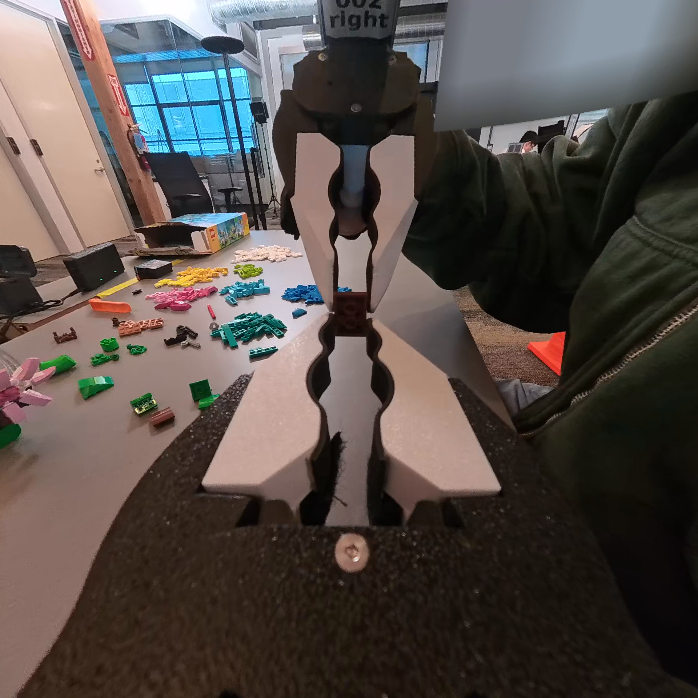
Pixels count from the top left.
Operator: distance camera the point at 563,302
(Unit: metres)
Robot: 0.307 m
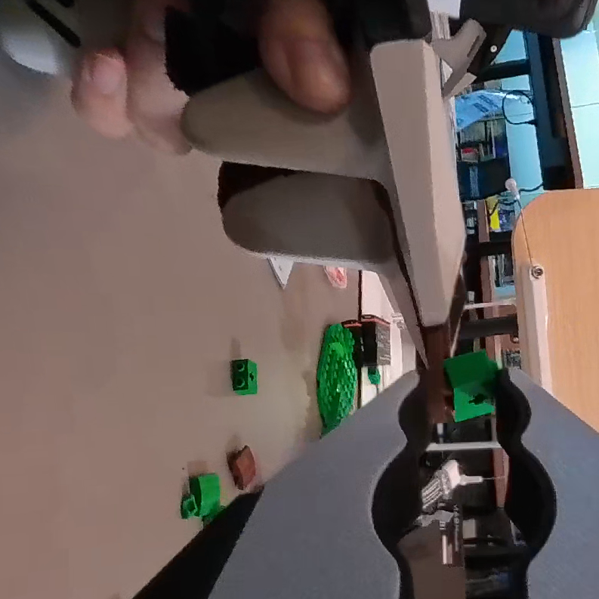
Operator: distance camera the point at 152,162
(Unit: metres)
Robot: 0.291 m
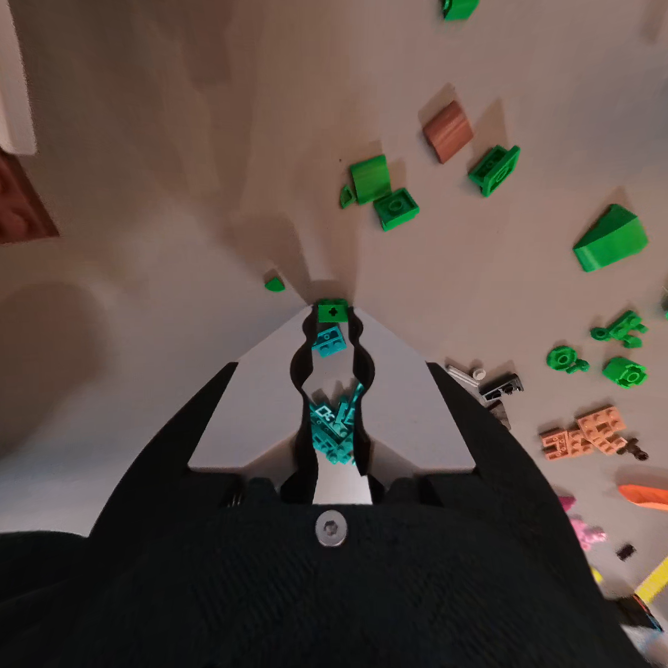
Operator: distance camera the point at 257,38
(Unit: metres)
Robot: 0.112 m
